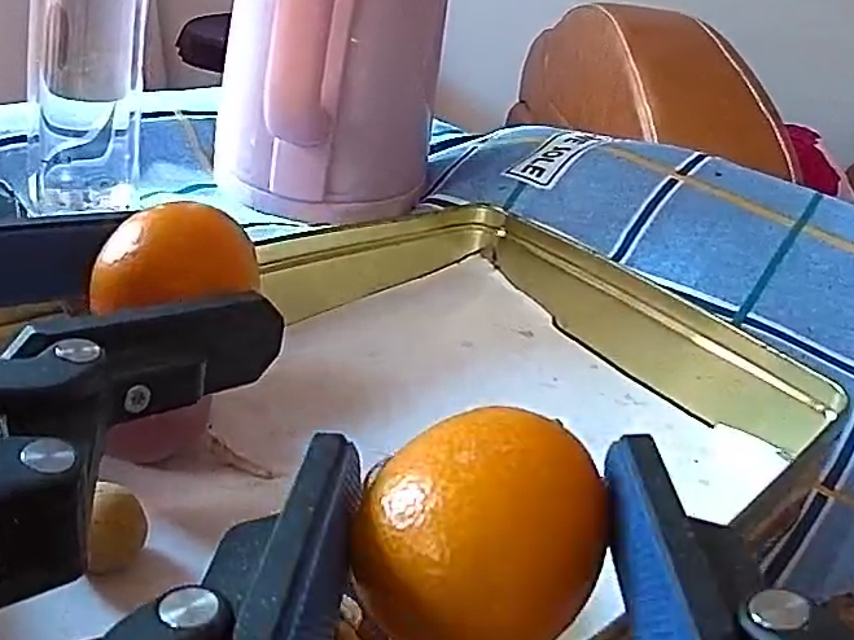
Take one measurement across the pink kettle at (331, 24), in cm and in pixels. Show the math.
Actual span: about 12.5 cm
Edges: (233, 11), (442, 40)
Span in the image = sqrt((442 - 233)^2 + (40 - 11)^2) = 211 px
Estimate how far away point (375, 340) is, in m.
0.325
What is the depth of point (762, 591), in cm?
8.1
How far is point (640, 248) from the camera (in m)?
0.426
